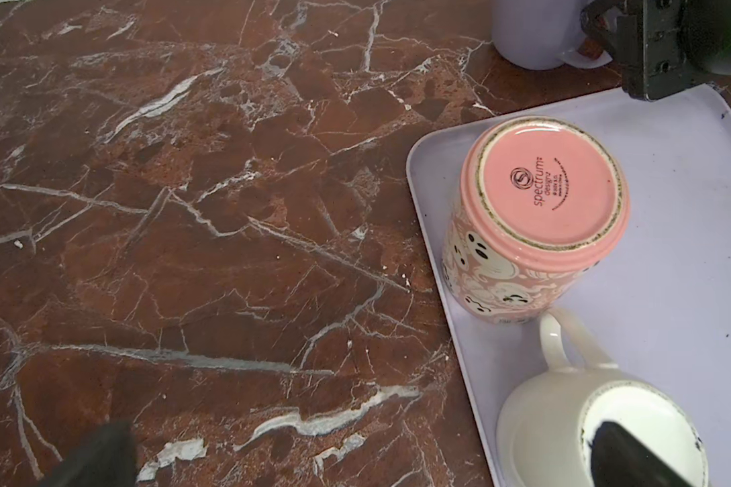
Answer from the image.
Prompt: Suppose the image is cut down the middle and the two halves trade places. Would the upside-down pink mug @ <538, 210> then sit in the right-hand half?
a: no b: yes
Response: a: no

Prompt: Which half of the picture (right or left) would you mask so that the upside-down white mug @ <555, 462> stays visible?
a: right b: left
Response: b: left

Prompt: Suppose you stand behind the camera facing the same way. Which shoulder, right or left, is the upside-down white mug @ <555, 462> closer to?
a: right b: left
Response: a: right

Prompt: If you push the upside-down pink mug @ <538, 210> toward the centre of the photo, on which side of it are you, left or right?
a: right b: left
Response: a: right

